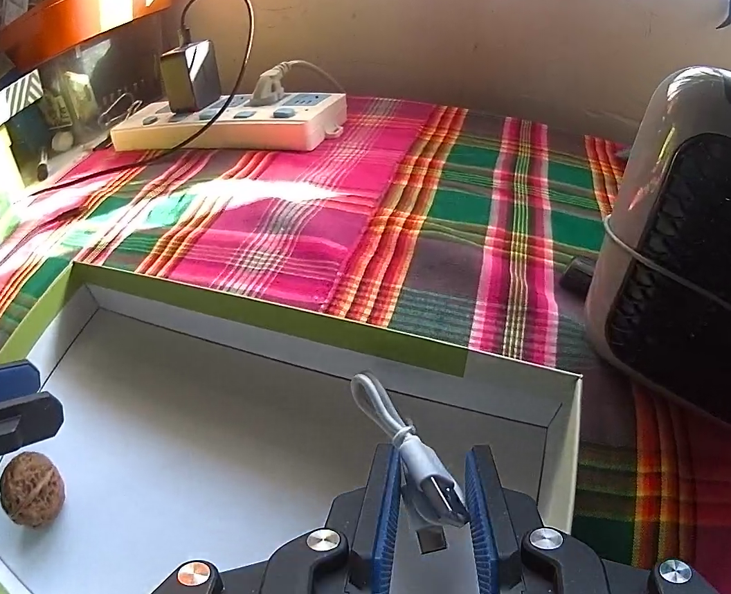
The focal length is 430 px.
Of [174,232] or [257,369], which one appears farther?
[174,232]

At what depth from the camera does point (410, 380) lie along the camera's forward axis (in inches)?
6.00

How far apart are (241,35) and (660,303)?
0.562 m

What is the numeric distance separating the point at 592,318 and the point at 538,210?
0.120m

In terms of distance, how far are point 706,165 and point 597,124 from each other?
14.22 inches

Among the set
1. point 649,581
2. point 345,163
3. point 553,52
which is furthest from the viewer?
point 553,52

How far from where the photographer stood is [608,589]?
5.0 centimetres

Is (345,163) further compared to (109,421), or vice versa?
(345,163)

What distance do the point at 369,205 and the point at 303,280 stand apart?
7.4cm

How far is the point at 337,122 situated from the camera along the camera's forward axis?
1.147 ft

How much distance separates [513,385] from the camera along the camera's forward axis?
0.135 meters

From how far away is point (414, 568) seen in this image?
4.48 inches

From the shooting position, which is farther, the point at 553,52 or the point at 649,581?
the point at 553,52

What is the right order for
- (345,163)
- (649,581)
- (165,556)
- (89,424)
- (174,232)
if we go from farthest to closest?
(345,163)
(174,232)
(89,424)
(165,556)
(649,581)

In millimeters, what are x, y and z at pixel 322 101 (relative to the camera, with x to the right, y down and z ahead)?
(-41, -168, 339)

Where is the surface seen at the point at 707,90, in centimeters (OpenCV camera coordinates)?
(9.7, -6.7, 8.6)

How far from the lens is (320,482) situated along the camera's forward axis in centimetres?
13.7

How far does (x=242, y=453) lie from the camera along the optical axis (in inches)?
5.78

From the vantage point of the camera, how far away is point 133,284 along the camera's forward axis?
0.178m

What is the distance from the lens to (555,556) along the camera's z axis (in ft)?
0.201

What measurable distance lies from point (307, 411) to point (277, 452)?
0.020 meters

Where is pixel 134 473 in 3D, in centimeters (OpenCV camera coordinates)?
(-9.5, 6.6, 14.2)

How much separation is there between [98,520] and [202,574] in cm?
10.8
